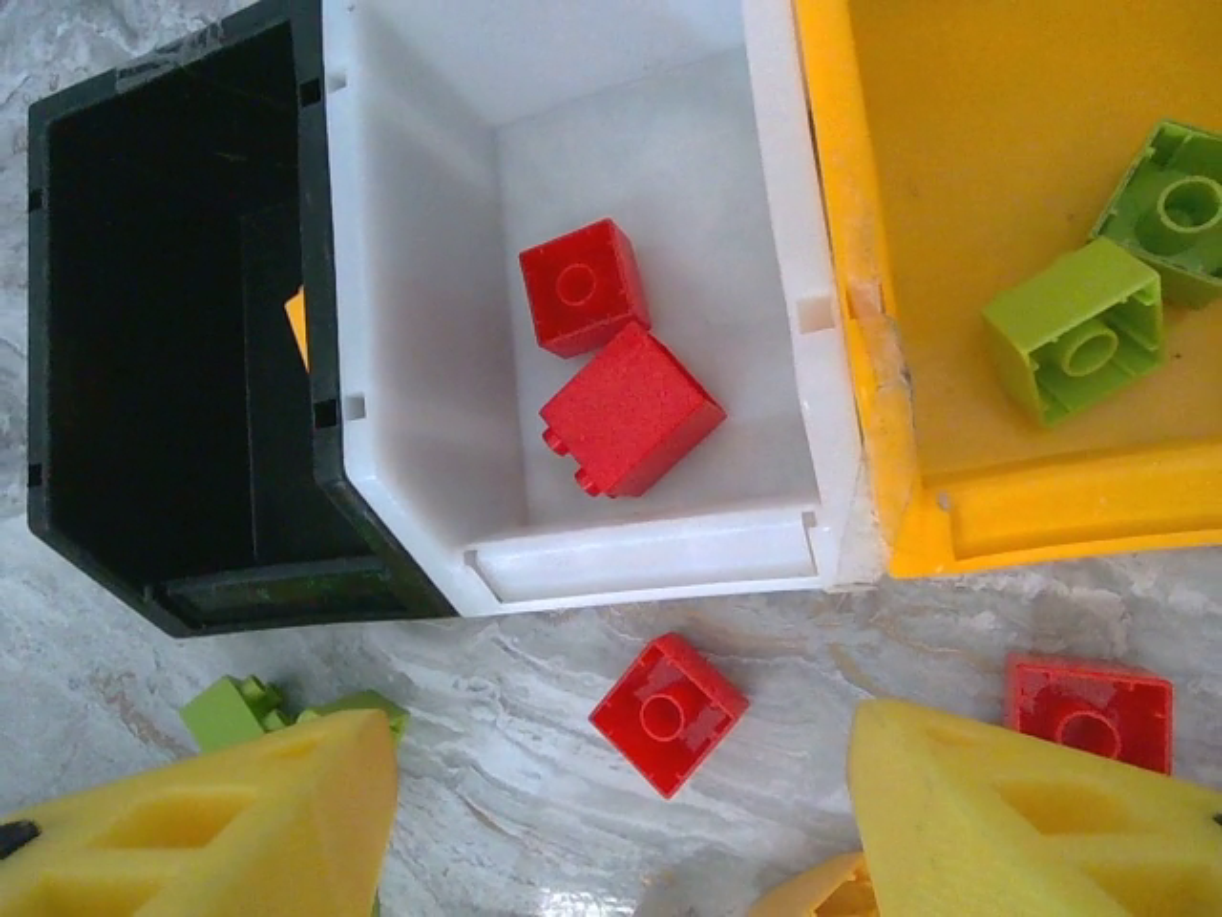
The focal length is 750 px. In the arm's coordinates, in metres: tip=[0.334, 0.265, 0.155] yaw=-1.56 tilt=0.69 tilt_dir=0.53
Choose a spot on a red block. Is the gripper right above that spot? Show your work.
Red block: pixel (673, 705)
Where the gripper would land: (799, 637)
Offset right in the picture ≈ -0.033 m
Offset up in the picture ≈ -0.018 m
Picture right, in the arm's axes = (cos(yaw), sin(yaw)) = (cos(-1.56), sin(-1.56)) = (0.011, -1.000)
Picture up, in the arm's axes = (-sin(yaw), cos(yaw)) = (1.000, 0.011)
Move = offset right × picture right + offset up × picture up = -0.033 × (0.011, -1.000) + (-0.018) × (1.000, 0.011) = (-0.018, 0.033) m
Goal = tip + move = (0.334, 0.265) + (-0.018, 0.033) = (0.316, 0.298) m
Distance to move = √((-0.018)² + 0.033²) = 0.038 m
Lined up (within 0.02 m)? 0.038 ≥ 0.02, so no
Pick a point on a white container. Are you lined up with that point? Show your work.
White container: pixel (499, 125)
Where the gripper would land: (799, 637)
Offset right in the picture ≈ -0.091 m
Offset up in the picture ≈ 0.178 m
Picture right, in the arm's axes = (cos(yaw), sin(yaw)) = (cos(-1.56), sin(-1.56)) = (0.011, -1.000)
Picture up, in the arm's axes = (-sin(yaw), cos(yaw)) = (1.000, 0.011)
Move = offset right × picture right + offset up × picture up = -0.091 × (0.011, -1.000) + 0.178 × (1.000, 0.011) = (0.177, 0.093) m
Goal = tip + move = (0.334, 0.265) + (0.177, 0.093) = (0.511, 0.358) m
Distance to move = √(0.177² + 0.093²) = 0.200 m
Lined up (within 0.02 m)? 0.200 ≥ 0.02, so no
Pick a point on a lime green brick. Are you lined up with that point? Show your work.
Lime green brick: pixel (1075, 333)
Where the gripper would land: (799, 637)
Offset right in the picture ≈ 0.073 m
Offset up in the picture ≈ 0.073 m
Picture right, in the arm's axes = (cos(yaw), sin(yaw)) = (cos(-1.56), sin(-1.56)) = (0.011, -1.000)
Picture up, in the arm's axes = (-sin(yaw), cos(yaw)) = (1.000, 0.011)
Move = offset right × picture right + offset up × picture up = 0.073 × (0.011, -1.000) + 0.073 × (1.000, 0.011) = (0.074, -0.072) m
Goal = tip + move = (0.334, 0.265) + (0.074, -0.072) = (0.408, 0.193) m
Distance to move = √(0.074² + (-0.072)²) = 0.103 m
Lined up (within 0.02 m)? 0.103 ≥ 0.02, so no
